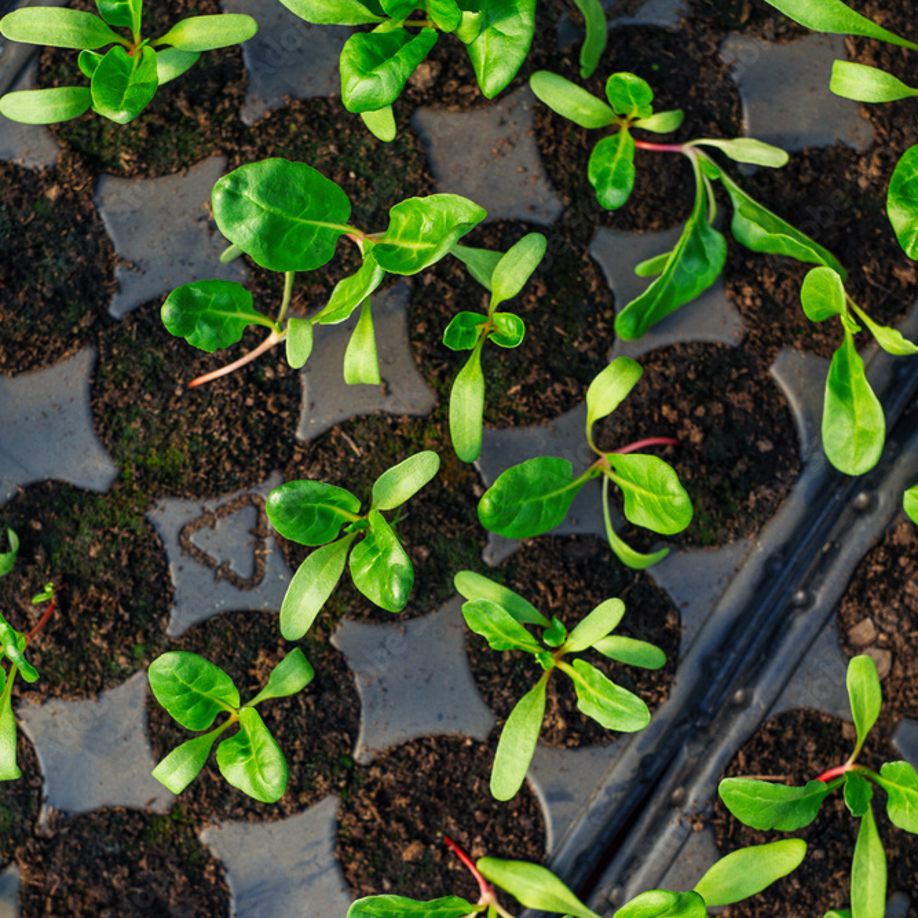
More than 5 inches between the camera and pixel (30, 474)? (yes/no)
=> yes
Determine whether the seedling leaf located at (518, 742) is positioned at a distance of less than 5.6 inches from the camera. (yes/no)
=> no
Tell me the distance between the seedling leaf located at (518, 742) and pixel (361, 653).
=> roughly 1.5 inches
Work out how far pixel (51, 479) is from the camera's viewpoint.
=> roughly 8.6 inches
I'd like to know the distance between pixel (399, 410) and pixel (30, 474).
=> roughly 2.9 inches
